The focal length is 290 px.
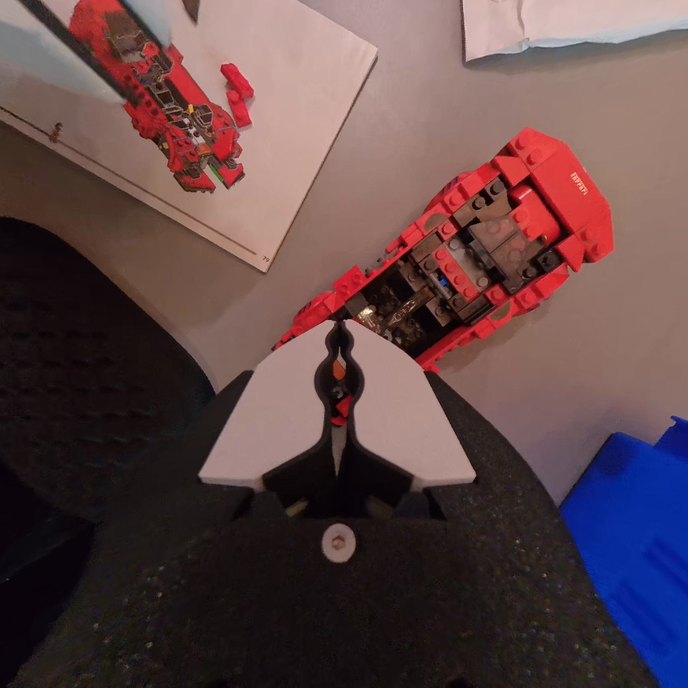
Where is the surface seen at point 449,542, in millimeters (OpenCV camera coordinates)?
(18, 34, 50)

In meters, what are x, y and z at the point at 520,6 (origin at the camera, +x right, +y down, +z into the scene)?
(0.083, -0.159, 0.136)

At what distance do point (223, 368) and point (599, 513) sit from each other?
0.743ft

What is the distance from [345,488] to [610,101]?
0.256 meters

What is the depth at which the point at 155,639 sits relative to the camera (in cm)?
4.0

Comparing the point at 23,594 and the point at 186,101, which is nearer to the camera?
the point at 186,101

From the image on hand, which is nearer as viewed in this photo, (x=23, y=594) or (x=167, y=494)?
(x=167, y=494)

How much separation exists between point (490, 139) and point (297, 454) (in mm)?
181

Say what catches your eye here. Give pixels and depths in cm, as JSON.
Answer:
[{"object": "open instruction booklet", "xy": [297, 111], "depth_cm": 15.4}]

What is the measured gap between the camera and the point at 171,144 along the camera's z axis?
159 millimetres

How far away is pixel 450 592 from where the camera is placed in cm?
4.4

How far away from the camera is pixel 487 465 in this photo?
0.217ft

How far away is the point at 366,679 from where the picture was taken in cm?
3.7

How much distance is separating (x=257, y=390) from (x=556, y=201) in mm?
144

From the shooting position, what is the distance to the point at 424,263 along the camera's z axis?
0.143 m

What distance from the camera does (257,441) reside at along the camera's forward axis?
0.072 metres

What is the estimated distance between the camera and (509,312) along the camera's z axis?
5.43 inches
